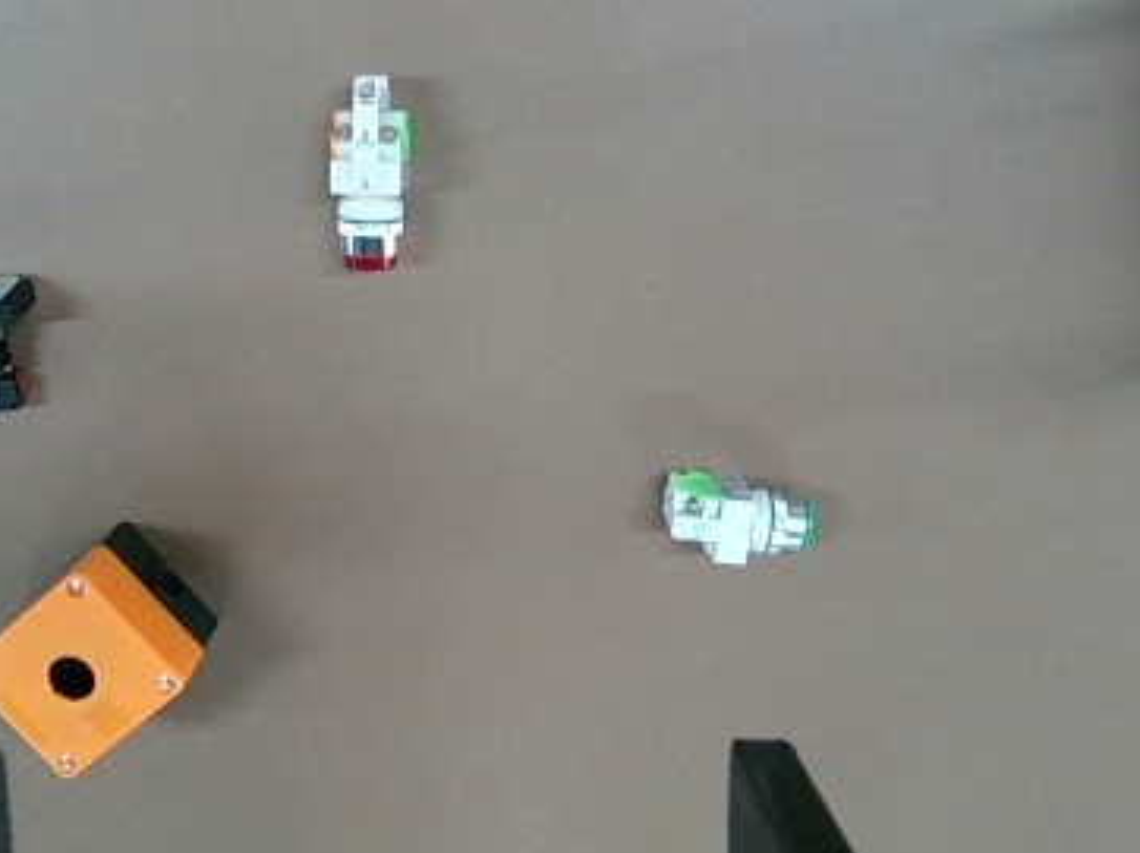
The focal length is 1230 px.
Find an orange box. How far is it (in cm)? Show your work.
Position in the image: (111, 643)
Opposite edges: (15, 729), (181, 580)
Size in pixels = √((181 - 15)² + (729 - 580)²) = 223 px
True size ≈ 9.7 cm
Distance from the camera = focal length × true size / size in pixels = 1230 × 9.7 / 223 = 53.5 cm
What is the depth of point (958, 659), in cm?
57.8
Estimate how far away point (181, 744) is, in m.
0.61
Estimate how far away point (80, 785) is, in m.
0.62
